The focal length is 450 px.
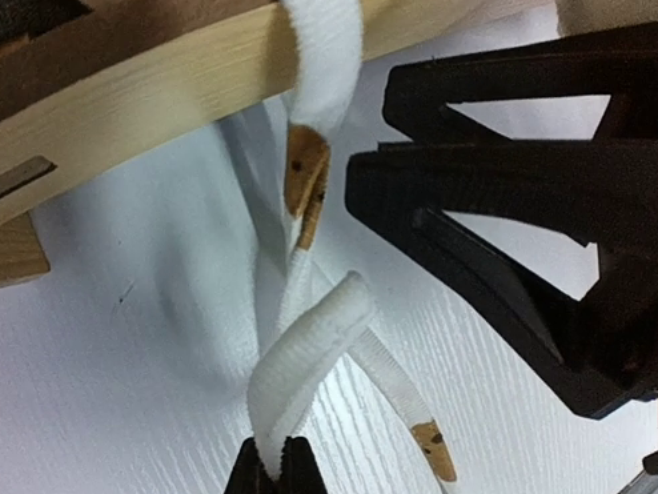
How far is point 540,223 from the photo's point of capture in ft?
0.230

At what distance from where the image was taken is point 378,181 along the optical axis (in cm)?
8.5

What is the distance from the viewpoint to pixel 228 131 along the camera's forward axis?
15.5cm

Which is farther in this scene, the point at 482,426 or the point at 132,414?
the point at 482,426

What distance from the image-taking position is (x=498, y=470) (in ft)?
0.615

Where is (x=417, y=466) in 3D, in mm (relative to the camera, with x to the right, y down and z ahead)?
(39, 93, 175)

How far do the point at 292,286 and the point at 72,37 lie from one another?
109 mm

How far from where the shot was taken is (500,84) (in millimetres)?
100

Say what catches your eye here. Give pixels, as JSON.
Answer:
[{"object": "bed", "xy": [135, 87]}]

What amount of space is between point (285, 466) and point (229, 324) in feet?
0.264

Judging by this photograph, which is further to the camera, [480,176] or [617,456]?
[617,456]

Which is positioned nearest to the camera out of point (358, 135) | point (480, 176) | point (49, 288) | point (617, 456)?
point (480, 176)

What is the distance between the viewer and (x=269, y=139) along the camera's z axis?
0.522 ft

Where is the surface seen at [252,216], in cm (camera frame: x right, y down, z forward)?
(-2.7, -1.1, 15.7)

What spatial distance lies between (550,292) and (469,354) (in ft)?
0.302

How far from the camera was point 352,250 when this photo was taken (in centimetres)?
16.7

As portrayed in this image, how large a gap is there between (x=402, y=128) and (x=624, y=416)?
0.726 ft

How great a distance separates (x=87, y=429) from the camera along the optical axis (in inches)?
5.46
